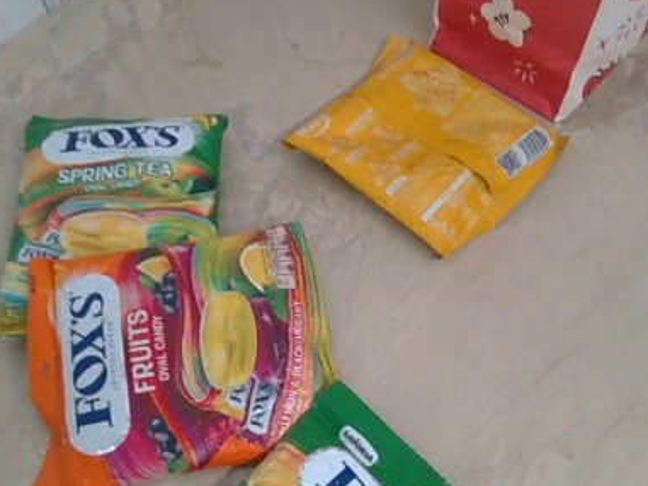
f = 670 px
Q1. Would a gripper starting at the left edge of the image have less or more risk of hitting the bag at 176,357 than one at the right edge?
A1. more

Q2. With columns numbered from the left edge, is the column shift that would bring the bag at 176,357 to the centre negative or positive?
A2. positive

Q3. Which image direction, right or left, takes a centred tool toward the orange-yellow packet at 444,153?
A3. right

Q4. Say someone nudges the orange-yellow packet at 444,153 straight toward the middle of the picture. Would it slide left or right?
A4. left

